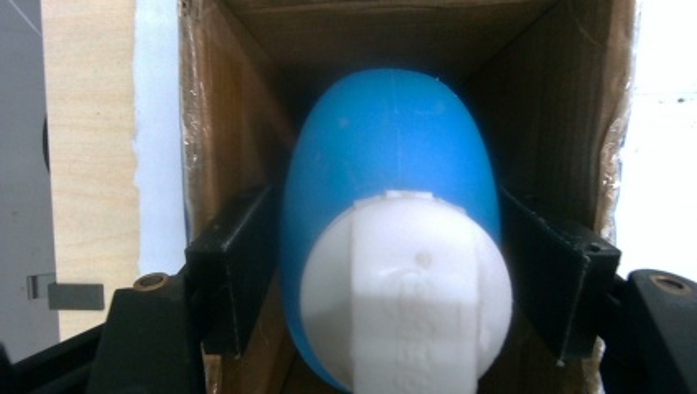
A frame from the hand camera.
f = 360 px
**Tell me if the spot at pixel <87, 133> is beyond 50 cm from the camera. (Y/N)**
N

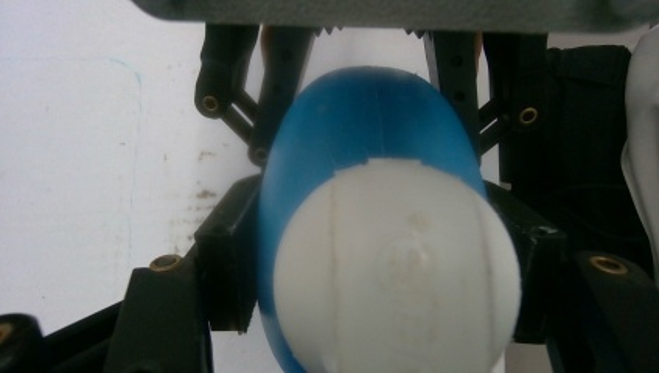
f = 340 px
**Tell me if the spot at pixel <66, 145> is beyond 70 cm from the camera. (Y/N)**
N

